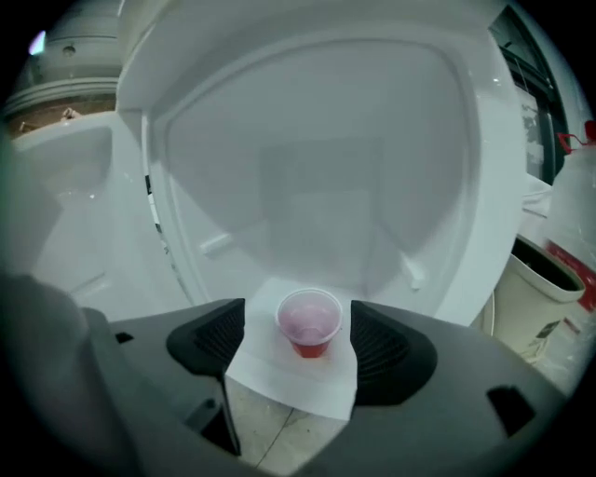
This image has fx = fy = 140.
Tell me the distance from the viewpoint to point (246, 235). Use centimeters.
About 21.6 centimeters from the camera.
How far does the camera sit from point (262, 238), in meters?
Somewhere near 0.249 meters.
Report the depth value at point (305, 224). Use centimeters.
Maybe 22.7 centimeters.
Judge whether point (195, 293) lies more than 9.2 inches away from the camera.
nope
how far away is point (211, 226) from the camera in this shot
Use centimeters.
The depth is 16.4 centimeters.
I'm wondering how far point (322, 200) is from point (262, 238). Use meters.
Best guess: 0.124 meters.
